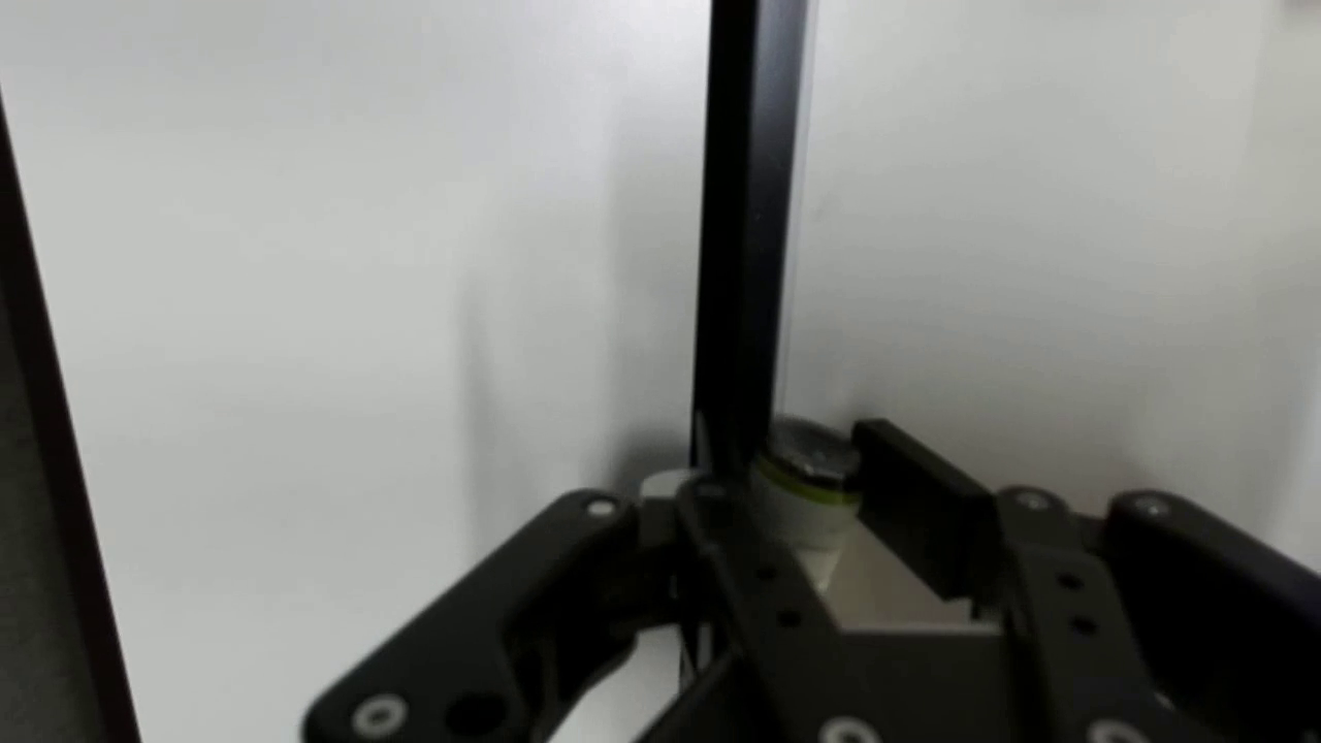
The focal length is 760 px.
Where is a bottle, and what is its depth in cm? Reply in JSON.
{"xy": [817, 522], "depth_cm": 14.8}
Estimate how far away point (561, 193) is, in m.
0.16
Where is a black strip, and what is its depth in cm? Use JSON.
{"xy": [742, 257], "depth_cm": 15.4}
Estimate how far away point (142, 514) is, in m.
0.20
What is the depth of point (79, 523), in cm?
21.2
